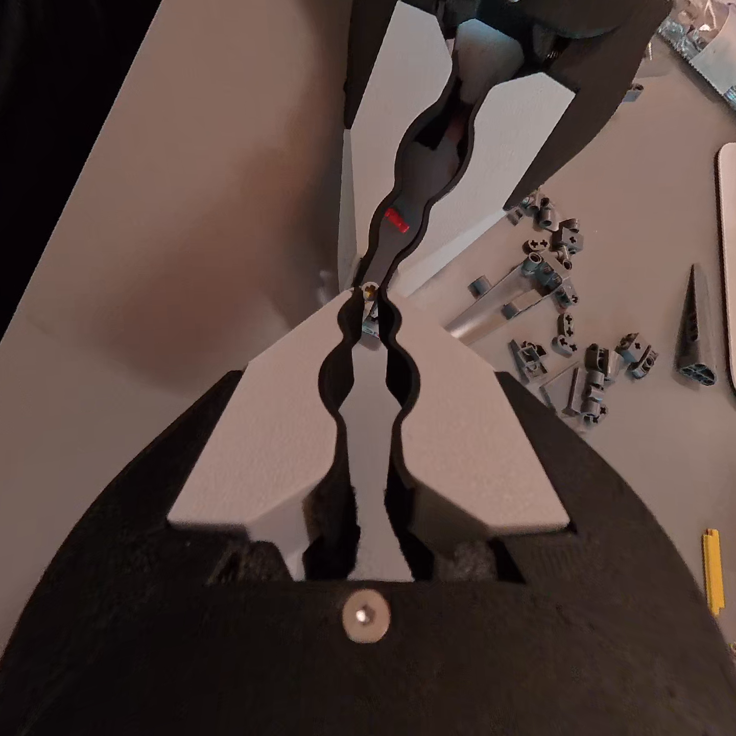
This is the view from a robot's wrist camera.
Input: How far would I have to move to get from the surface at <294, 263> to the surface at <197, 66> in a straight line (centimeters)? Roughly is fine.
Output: Straight line: 10 cm.
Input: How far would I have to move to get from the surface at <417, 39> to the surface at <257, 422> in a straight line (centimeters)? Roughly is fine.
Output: Straight line: 13 cm.
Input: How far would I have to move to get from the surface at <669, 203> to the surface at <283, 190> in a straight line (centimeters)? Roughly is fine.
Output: Straight line: 28 cm.
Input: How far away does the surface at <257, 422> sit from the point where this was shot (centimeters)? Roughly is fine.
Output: That's 8 cm.
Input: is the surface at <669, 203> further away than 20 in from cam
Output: Nope.
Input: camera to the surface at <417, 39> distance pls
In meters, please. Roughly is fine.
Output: 0.12 m or so.
